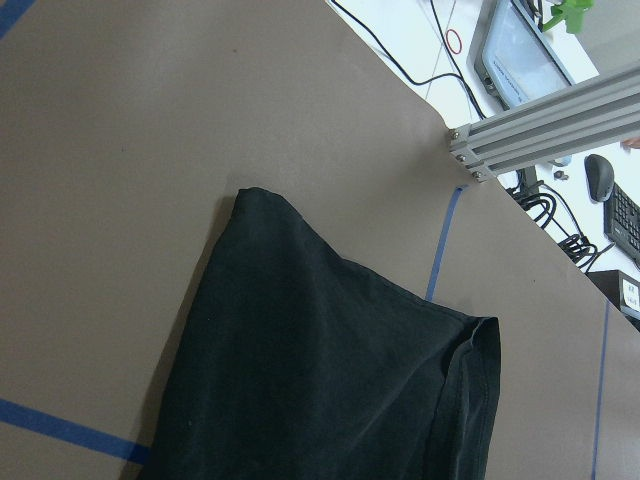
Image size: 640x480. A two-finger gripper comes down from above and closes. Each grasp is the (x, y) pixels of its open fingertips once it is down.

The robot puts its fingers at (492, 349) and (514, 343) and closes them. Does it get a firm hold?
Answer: No

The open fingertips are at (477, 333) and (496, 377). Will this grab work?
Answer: No

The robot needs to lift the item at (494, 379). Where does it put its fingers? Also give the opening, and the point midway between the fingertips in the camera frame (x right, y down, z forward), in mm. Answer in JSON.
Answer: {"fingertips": [[456, 325], [503, 350]], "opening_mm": 88, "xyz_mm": [171, 102, 495]}

